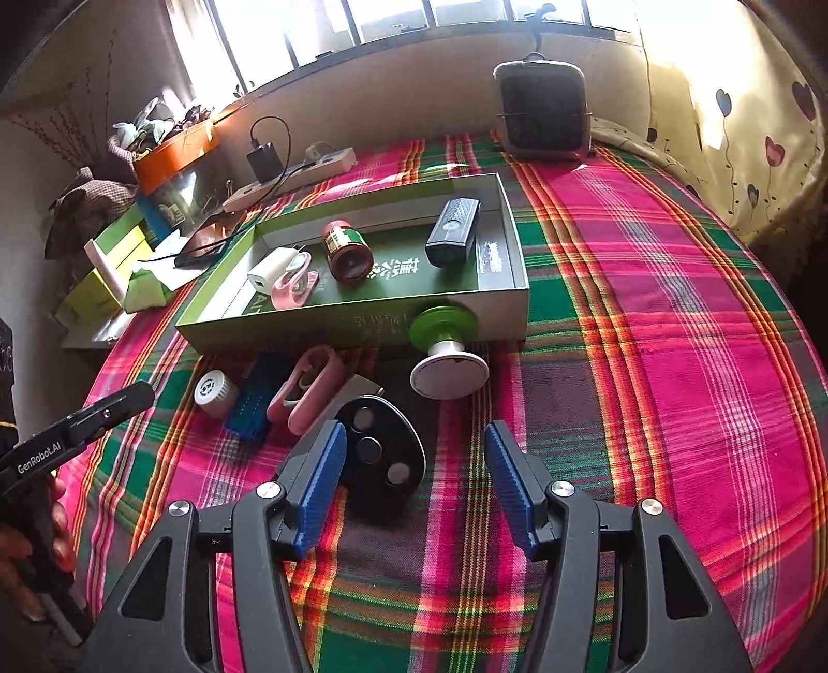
To place the blue block located at (255, 401) at the black remote, the robot would have to move it horizontally to the right in the image.
In this shot, the vertical image direction of the pink clip with respect to the small grey heater is down.
Along the camera's depth axis, the black disc relative to the black remote is closer.
the white charger is the destination; in depth from the camera, the green-and-white spool goes farther
Shifting the green-and-white spool located at (446, 352) onto where the blue block located at (255, 401) is means going, along the camera's axes, 0.10m to the left, 0.03m down and 0.03m forward.
In the photo, the white round cap located at (212, 391) appears, relative to the black disc, more to the left.
direction to move the small grey heater to reach the white charger, left or right: left
Pushing the pink clip to the green-and-white spool moves it, in depth from the camera, closer
